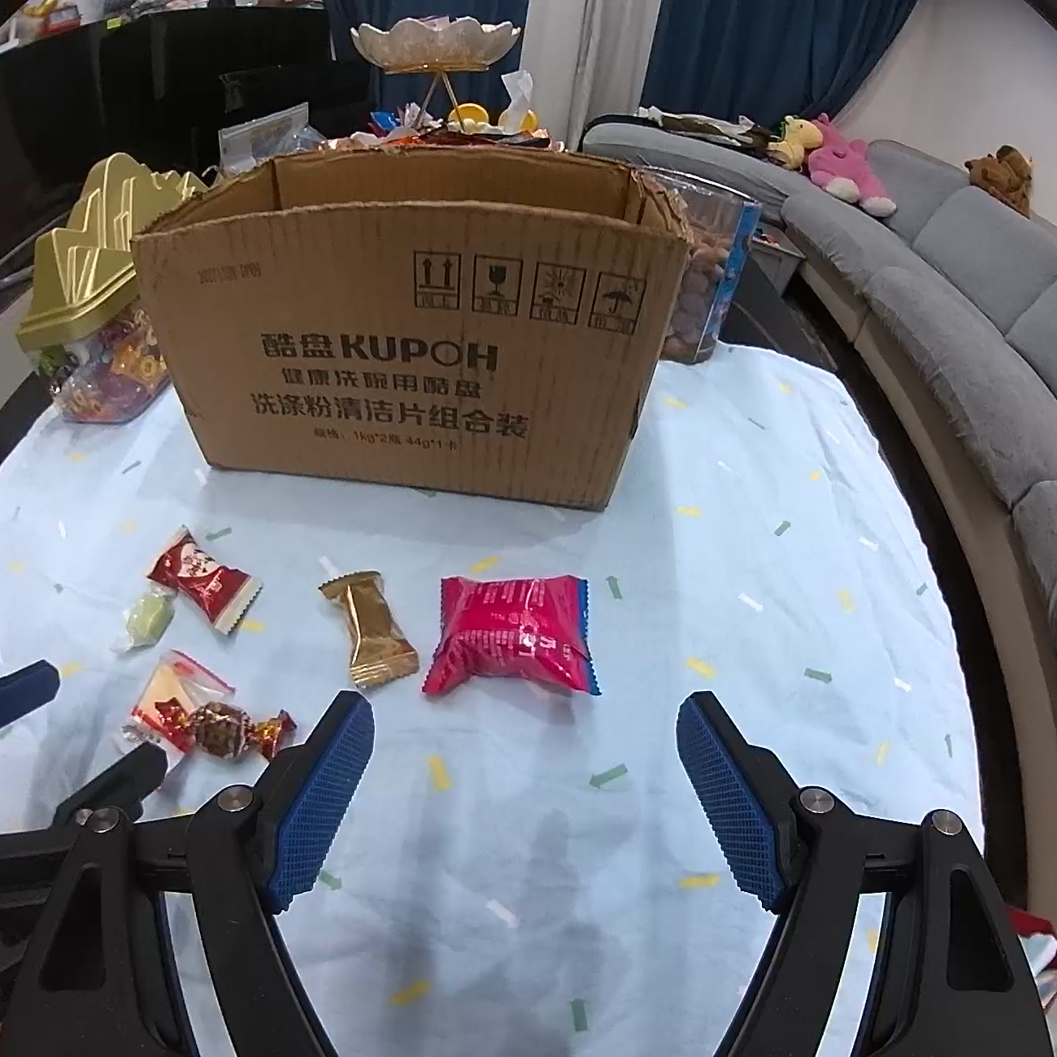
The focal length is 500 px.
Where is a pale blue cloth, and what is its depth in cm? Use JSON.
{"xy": [802, 505], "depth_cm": 28.3}
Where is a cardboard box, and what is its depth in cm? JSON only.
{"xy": [419, 358], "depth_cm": 18.8}
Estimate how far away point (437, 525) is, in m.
0.249
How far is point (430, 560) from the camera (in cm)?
23.6
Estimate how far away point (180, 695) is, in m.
0.173
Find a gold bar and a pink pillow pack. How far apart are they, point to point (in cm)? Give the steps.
Gold bar: pixel (367, 630), depth ≈ 19.8 cm
Pink pillow pack: pixel (510, 635), depth ≈ 18.3 cm
Offset across the image ≈ 5.9 cm
Depth offset = 19.8 − 18.3 = 1.5 cm
Distance = √(offset across the image² + depth offset²) = √(5.9² + 1.5²) = 6.1 cm
